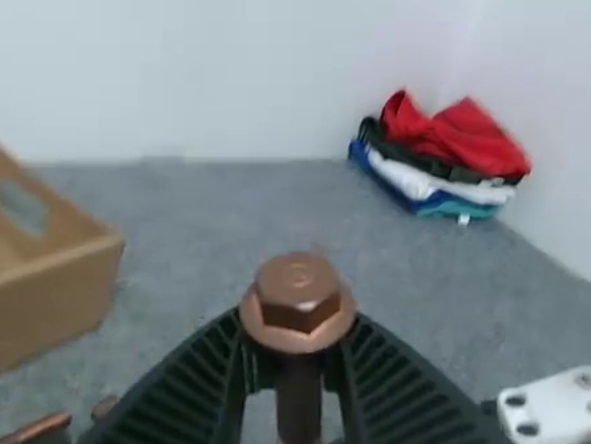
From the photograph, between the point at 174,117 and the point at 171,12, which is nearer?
the point at 171,12

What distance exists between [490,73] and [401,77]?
0.388 ft

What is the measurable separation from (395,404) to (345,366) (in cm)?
1.3

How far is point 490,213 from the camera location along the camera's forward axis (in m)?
0.744

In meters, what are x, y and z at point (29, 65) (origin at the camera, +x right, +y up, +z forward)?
(-0.207, 0.122, 0.483)

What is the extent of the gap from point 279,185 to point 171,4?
213 millimetres

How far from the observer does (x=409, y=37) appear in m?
0.718

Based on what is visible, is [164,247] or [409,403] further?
[164,247]

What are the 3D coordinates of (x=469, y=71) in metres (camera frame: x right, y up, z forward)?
(0.231, 0.201, 0.784)

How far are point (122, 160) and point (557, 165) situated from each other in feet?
1.624

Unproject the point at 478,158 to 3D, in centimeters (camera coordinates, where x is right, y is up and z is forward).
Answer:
(22.1, 7.6, 71.2)

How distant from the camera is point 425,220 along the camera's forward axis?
0.694 m

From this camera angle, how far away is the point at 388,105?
760mm

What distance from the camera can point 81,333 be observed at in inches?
14.72

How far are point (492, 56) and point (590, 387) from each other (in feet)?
2.225

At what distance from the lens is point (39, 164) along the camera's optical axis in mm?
531

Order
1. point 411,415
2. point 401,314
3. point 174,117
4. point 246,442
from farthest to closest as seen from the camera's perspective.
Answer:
point 174,117
point 401,314
point 246,442
point 411,415

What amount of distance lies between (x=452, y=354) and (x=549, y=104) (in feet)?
1.240

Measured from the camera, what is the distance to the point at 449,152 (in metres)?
0.708

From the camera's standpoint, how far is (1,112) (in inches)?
19.35

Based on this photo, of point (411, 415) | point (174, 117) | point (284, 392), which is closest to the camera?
point (411, 415)

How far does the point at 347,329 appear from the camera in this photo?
4.59 inches

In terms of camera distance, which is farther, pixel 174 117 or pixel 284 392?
pixel 174 117
